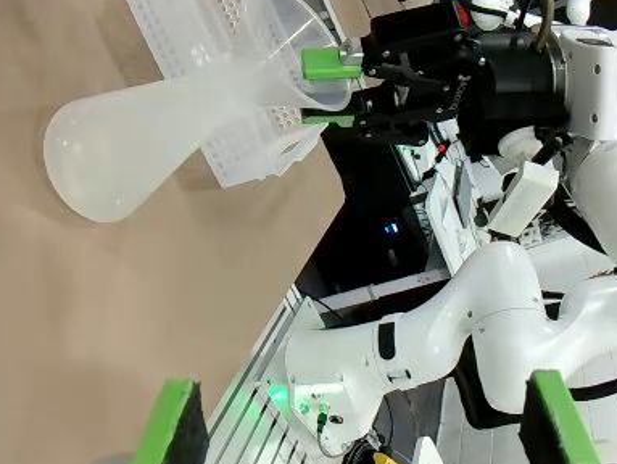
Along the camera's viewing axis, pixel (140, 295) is 0.48 meters out.
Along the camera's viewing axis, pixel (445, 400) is 3.57 meters out.
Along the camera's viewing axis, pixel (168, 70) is 0.59 meters out.
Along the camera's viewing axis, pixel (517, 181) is 0.35 meters out.
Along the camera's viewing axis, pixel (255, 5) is 0.35 meters out.
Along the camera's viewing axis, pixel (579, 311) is 0.67 meters out.
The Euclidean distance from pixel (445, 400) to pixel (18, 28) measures 3.56 meters.
